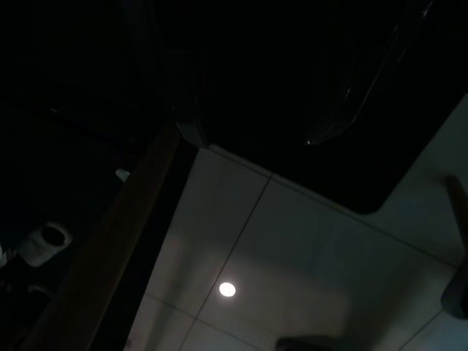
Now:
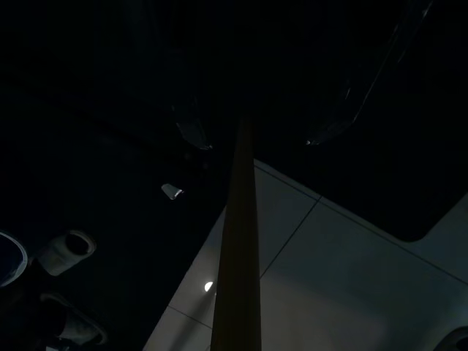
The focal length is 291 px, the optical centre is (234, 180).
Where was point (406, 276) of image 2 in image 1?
[371, 251]
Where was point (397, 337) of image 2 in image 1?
[374, 316]
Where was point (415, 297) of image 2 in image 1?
[385, 273]
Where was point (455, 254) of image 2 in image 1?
[416, 224]
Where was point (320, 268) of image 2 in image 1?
[286, 248]
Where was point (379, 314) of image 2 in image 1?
[352, 293]
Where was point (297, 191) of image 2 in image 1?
[250, 170]
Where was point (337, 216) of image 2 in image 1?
[292, 192]
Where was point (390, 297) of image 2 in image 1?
[360, 274]
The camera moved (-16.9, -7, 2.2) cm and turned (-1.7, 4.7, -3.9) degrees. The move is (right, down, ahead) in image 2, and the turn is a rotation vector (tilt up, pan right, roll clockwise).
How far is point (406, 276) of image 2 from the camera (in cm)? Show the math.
Match in image 1: (371, 251)
Lens distortion: small
Without the rotation = (371, 251) rotated by (1.7, -4.7, 3.9) degrees = (337, 248)
Disparity in x = 337 - 406 = -69 px
Pixels from centre = 337 - 234 = 103 px
Depth = (focal length · move right - pixels from centre · move ahead) / disparity = (291 · (-16.9) - 103 · 2.2) / (-69) = (-4917.9 - 226.6) / (-69) = -5144.5 / (-69) = 74.6 cm
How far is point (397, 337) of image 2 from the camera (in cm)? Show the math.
Match in image 1: (374, 316)
Lens distortion: small
Without the rotation = (374, 316) rotated by (1.7, -4.7, 3.9) degrees = (335, 309)
Disparity in x = 335 - 397 = -62 px
Pixels from centre = 335 - 234 = 101 px
Depth = (focal length · move right - pixels from centre · move ahead) / disparity = (291 · (-16.9) - 101 · 2.2) / (-62) = (-4917.9 - 222.2) / (-62) = -5140.1 / (-62) = 82.9 cm
